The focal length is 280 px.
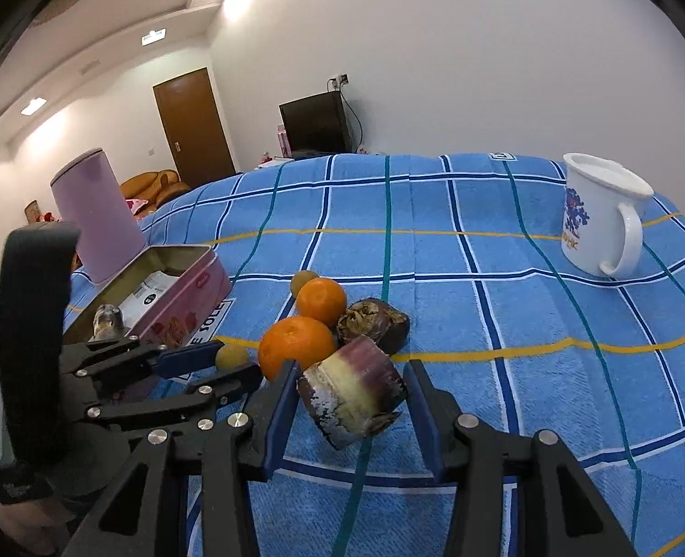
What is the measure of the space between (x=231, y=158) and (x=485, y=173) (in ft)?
14.73

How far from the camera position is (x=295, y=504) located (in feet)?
0.33

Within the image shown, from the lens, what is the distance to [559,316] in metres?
0.15

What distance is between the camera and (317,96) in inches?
61.29

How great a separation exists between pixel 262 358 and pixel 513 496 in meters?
0.15

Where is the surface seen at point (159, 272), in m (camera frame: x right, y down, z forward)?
(-0.246, -0.011, 0.318)

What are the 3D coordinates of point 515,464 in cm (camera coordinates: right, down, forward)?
(4.8, 5.1, 5.4)

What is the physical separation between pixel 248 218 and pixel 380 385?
12.65 inches

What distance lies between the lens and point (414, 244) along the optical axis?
0.866 feet

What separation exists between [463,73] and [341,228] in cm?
117.7

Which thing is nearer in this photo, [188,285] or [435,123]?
[188,285]

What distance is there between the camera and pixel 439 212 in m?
0.29

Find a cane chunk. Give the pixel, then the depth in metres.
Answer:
(353, 391), 0.095 metres

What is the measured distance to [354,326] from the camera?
16.6cm

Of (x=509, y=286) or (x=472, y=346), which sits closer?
(x=472, y=346)

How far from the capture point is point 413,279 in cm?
22.3

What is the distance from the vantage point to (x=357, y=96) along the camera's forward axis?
1.48m
